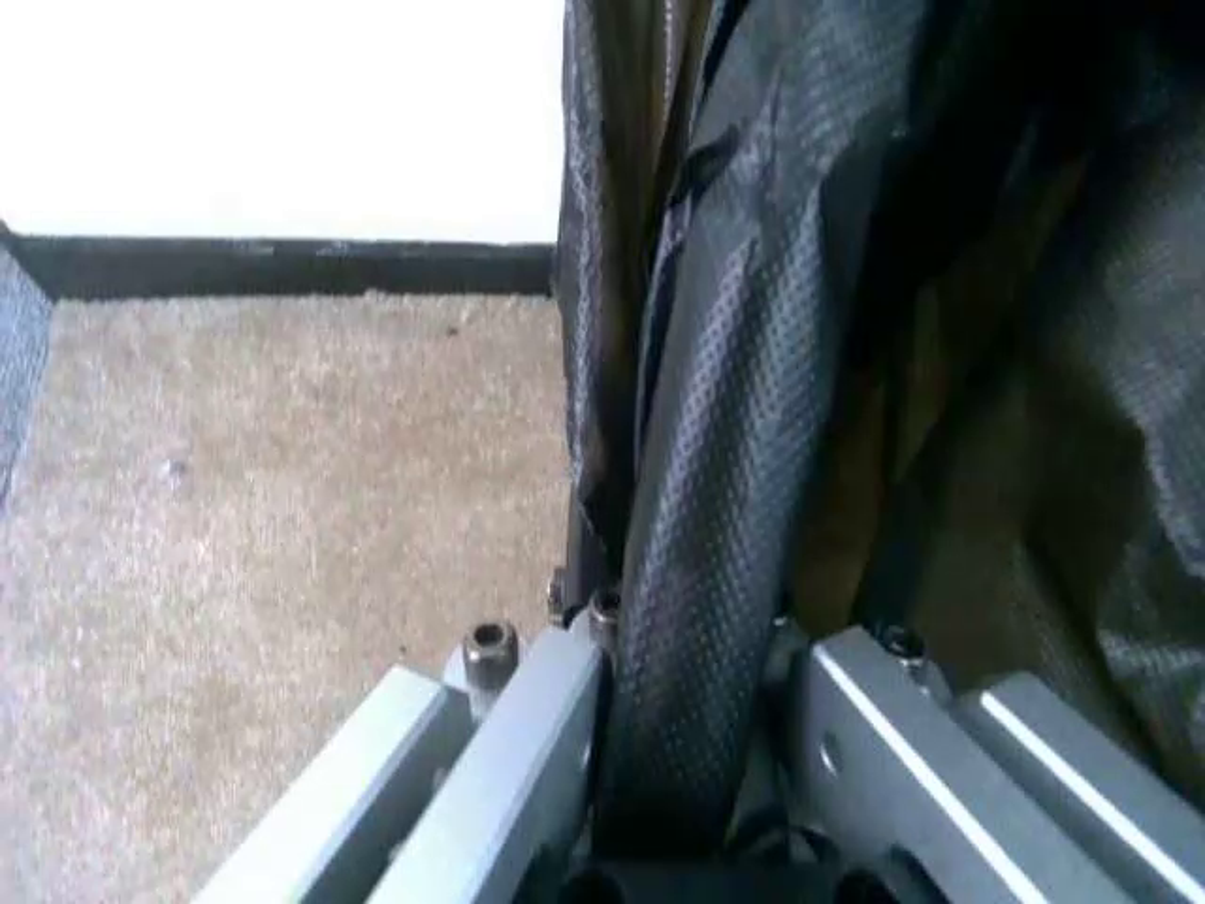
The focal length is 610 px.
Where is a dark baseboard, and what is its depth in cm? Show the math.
Location: (72, 268)
Opposite edges: (277, 295), (278, 242)
Span in pixels = sqrt((278 - 277)^2 + (295 - 242)^2) = 53 px
True span: about 4.5 cm
Depth = focal length * true span / span in pixels = 610 * 4.5 / 53 = 51.8 cm
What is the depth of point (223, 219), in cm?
48.8
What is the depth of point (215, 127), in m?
0.425
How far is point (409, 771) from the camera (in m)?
0.074
